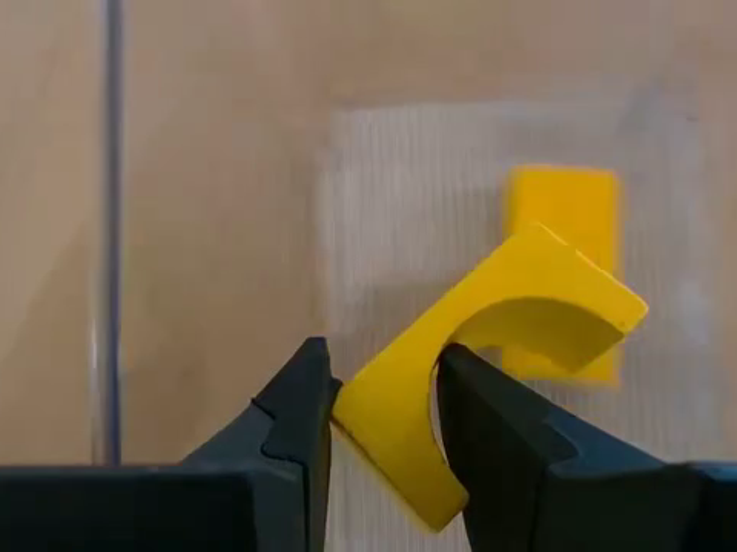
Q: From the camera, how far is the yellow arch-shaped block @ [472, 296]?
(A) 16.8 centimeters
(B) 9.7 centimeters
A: B
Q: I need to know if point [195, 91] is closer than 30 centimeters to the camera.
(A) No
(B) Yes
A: B
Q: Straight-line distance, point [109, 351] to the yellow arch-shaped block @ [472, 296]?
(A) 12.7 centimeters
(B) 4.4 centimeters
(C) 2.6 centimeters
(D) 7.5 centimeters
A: A
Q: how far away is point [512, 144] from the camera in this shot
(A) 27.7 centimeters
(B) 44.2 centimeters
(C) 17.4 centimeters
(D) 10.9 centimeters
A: C
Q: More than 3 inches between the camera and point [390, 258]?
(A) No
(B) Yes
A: B
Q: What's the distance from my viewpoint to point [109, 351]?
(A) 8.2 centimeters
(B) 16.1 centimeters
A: B
